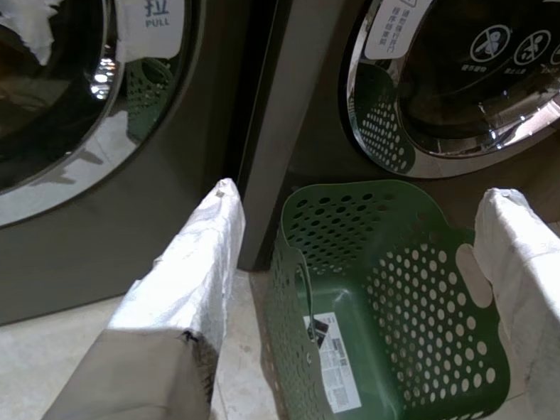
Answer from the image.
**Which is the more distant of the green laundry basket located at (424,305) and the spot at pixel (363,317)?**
The spot at pixel (363,317)

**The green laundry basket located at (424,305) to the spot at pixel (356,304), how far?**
Around 19.2 cm

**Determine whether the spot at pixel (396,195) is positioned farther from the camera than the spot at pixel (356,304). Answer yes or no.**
No

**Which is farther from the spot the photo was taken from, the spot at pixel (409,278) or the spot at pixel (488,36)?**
The spot at pixel (409,278)

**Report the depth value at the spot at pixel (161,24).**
Around 42.0 cm

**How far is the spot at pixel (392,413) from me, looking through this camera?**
Around 82.2 cm

